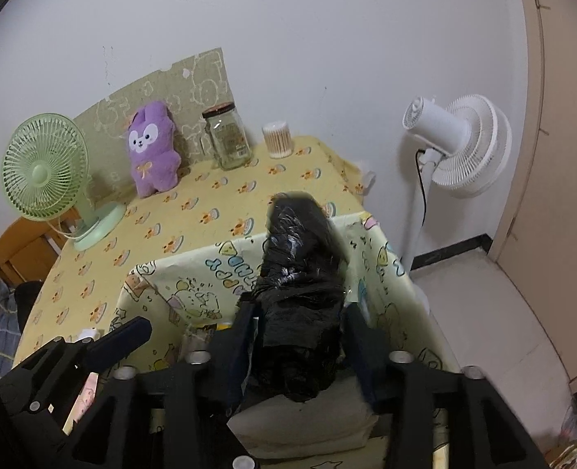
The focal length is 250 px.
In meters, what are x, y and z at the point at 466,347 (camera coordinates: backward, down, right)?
(-0.740, 0.441, 0.701)

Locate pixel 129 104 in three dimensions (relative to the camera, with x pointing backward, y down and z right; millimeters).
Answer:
(-484, -334, -404)

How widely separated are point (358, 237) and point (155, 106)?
22.23 inches

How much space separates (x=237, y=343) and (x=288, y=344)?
0.065 ft

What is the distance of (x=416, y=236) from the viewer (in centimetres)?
74.8

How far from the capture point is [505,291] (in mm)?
846

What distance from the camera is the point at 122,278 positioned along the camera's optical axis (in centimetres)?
32.9

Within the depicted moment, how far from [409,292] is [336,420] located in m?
0.074

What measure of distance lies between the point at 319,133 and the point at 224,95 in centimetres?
26.4

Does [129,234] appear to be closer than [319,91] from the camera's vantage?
Yes

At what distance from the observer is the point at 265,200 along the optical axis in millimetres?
398

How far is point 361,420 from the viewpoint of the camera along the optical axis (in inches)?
3.58

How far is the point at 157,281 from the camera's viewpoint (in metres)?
0.182

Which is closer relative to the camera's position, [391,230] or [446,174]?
[446,174]

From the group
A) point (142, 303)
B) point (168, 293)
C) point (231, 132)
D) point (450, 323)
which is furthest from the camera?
point (450, 323)

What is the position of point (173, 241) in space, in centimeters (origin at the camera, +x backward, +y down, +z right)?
(-37.0, 1.0, -18.2)

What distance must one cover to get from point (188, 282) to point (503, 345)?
1.153 m

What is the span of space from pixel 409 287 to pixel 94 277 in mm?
471

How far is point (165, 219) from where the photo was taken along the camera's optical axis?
0.433m

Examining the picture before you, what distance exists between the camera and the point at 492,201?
0.862 meters

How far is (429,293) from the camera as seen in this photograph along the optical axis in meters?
0.979

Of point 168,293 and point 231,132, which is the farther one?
point 231,132

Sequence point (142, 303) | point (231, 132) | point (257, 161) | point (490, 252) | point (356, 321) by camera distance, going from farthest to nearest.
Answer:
point (490, 252) → point (257, 161) → point (231, 132) → point (142, 303) → point (356, 321)
